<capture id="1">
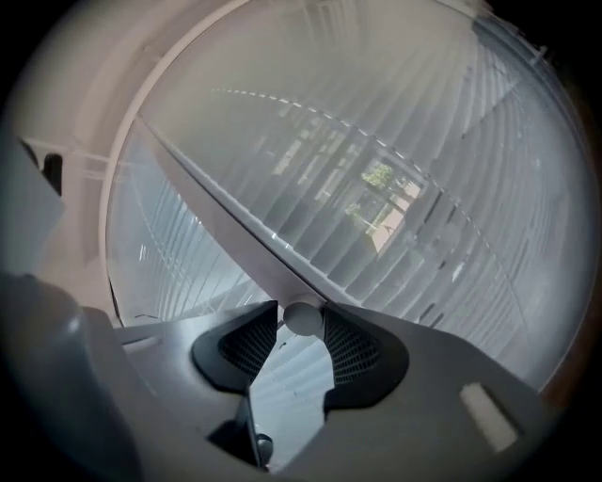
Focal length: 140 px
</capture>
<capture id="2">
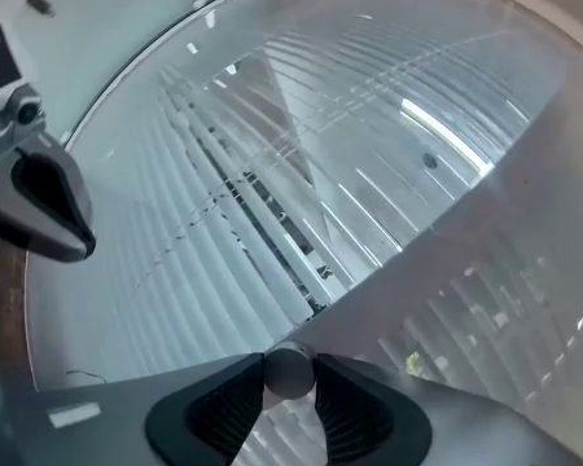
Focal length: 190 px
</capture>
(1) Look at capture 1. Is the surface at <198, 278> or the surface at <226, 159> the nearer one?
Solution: the surface at <226, 159>
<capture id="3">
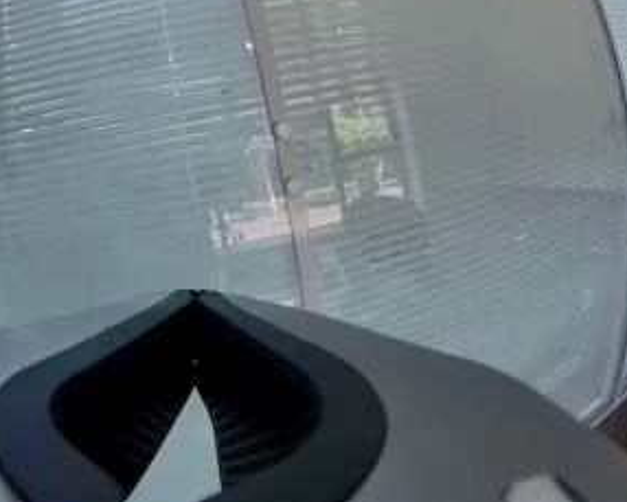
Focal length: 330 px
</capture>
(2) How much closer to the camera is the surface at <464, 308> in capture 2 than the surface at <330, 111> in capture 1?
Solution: 0.023 metres
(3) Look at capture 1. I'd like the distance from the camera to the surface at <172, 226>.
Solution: roughly 0.167 metres
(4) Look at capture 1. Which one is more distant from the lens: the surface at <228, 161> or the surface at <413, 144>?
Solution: the surface at <228, 161>
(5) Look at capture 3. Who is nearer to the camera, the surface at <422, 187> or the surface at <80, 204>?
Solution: the surface at <80, 204>
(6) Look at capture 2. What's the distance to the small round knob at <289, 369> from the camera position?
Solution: roughly 0.088 metres
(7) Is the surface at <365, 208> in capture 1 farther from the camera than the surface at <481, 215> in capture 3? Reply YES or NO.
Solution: NO
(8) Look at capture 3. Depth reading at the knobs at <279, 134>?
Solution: roughly 0.506 metres
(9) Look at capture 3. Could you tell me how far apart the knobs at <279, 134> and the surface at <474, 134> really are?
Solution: roughly 0.376 metres
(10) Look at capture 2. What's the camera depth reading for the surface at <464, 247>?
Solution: roughly 0.092 metres
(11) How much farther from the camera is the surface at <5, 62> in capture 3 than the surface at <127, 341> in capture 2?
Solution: 0.191 metres
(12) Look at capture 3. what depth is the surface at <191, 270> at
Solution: roughly 0.523 metres
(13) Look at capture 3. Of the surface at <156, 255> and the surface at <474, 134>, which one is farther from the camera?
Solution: the surface at <474, 134>
